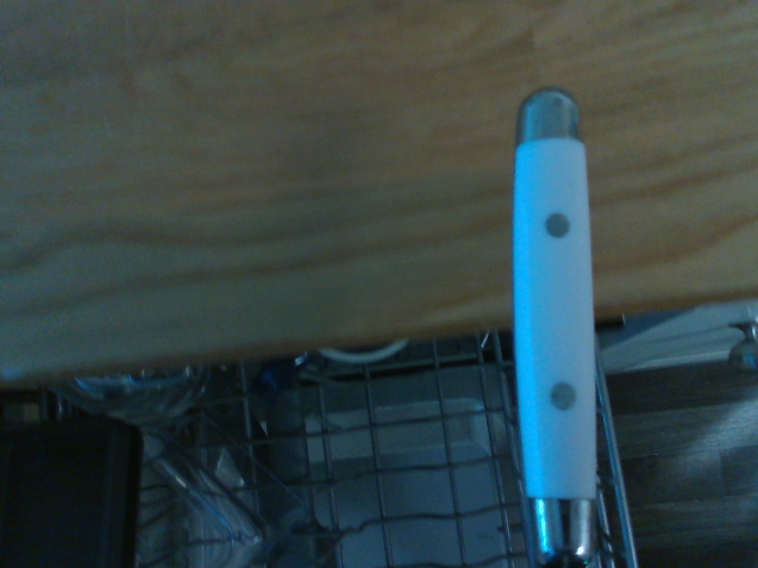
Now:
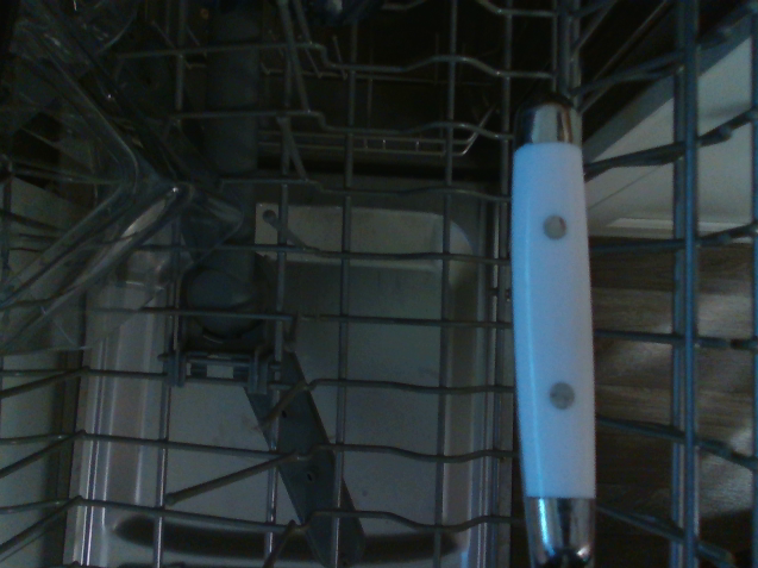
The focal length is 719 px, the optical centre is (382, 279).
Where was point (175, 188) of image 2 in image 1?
[259, 538]
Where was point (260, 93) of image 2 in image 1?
[304, 414]
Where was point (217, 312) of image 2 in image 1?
out of view
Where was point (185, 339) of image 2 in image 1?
out of view
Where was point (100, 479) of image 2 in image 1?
out of view
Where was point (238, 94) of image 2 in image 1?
[289, 421]
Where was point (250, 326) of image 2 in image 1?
out of view
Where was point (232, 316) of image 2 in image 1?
out of view
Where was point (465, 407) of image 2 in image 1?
out of view
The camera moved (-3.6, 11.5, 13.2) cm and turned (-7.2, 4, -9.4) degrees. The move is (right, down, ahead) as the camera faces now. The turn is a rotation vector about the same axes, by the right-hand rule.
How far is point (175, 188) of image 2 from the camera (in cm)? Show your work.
In image 1: (259, 538)
Lens distortion: small
Without the rotation = (259, 538) rotated by (7.2, -4, 9.4) degrees = (179, 417)
Disparity in y = 417 - 188 = 229 px
Pixels from centre = 417 - 279 = 138 px
Depth = (focal length · move down - pixels from centre · move ahead) / disparity = (719 · 11.5 - 138 · 13.2) / 229 = (8268.5 - 1821.6) / 229 = 6446.9 / 229 = 28.2 cm
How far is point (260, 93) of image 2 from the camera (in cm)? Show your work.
In image 1: (304, 414)
Lens distortion: small
Without the rotation = (304, 414) rotated by (7.2, -4, 9.4) degrees = (241, 305)
Disparity in y = 305 - 93 = 212 px
Pixels from centre = 305 - 279 = 26 px
Depth = (focal length · move down - pixels from centre · move ahead) / disparity = (719 · 11.5 - 26 · 13.2) / 212 = (8268.5 - 343.2) / 212 = 7925.3 / 212 = 37.4 cm
